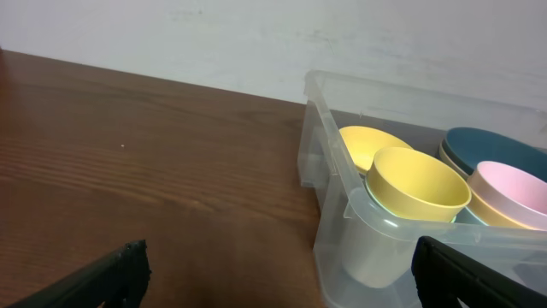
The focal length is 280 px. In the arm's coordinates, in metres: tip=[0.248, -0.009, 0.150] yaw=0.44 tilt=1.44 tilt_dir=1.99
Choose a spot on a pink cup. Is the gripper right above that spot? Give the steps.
Pink cup: at (500, 193)
Spot straight below the gripper: below the picture
Gap right in the picture ≈ 0.197 m
Gap up in the picture ≈ 0.112 m
Picture right, in the arm's axes = (cos(yaw), sin(yaw)) = (cos(0.44), sin(0.44)) = (0.905, 0.426)
Picture up, in the arm's axes = (-sin(yaw), cos(yaw)) = (-0.426, 0.905)
Move = gap right × picture right + gap up × picture up = 0.197 × (0.905, 0.426) + 0.112 × (-0.426, 0.905) = (0.131, 0.185) m
New position = tip + move = (0.248, -0.009) + (0.131, 0.185) = (0.379, 0.176) m
Length of the move = √(0.131² + 0.185²) = 0.227 m
Lined up (within 0.02 m)? 0.227 ≥ 0.02, so no
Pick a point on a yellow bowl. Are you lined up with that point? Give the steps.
Yellow bowl: at (416, 186)
Spot straight below the gripper: below the picture
Gap right in the picture ≈ 0.134 m
Gap up in the picture ≈ 0.124 m
Picture right, in the arm's axes = (cos(yaw), sin(yaw)) = (cos(0.44), sin(0.44)) = (0.905, 0.426)
Picture up, in the arm's axes = (-sin(yaw), cos(yaw)) = (-0.426, 0.905)
Move = gap right × picture right + gap up × picture up = 0.134 × (0.905, 0.426) + 0.124 × (-0.426, 0.905) = (0.068, 0.169) m
New position = tip + move = (0.248, -0.009) + (0.068, 0.169) = (0.316, 0.160) m
Length of the move = √(0.068² + 0.169²) = 0.182 m
Lined up (within 0.02 m)? 0.182 ≥ 0.02, so no
